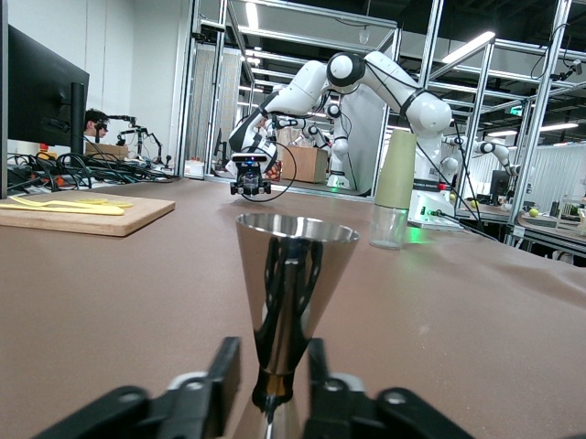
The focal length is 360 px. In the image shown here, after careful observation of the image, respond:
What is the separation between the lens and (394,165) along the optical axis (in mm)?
704

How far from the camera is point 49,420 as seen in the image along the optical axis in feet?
0.564

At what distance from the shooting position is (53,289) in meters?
0.319

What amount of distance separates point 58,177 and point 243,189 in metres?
0.534

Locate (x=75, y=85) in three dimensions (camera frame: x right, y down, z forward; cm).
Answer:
(-80.1, -50.1, 127.6)

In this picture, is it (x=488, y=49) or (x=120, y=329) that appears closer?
(x=120, y=329)

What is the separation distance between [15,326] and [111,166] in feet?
4.577

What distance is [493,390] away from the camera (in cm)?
24.9

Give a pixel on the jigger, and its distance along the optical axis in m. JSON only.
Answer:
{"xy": [295, 271], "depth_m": 0.108}

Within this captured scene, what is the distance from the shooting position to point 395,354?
28.4 centimetres

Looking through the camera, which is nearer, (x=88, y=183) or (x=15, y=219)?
(x=15, y=219)

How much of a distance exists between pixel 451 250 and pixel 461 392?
0.593 metres

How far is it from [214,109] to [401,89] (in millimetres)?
1822

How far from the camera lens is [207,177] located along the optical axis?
2.348 metres

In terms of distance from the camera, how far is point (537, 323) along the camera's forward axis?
1.290ft

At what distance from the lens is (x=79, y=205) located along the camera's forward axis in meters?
0.594

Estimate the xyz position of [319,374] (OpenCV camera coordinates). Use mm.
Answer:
(8, 54, 127)

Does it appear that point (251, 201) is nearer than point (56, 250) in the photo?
No
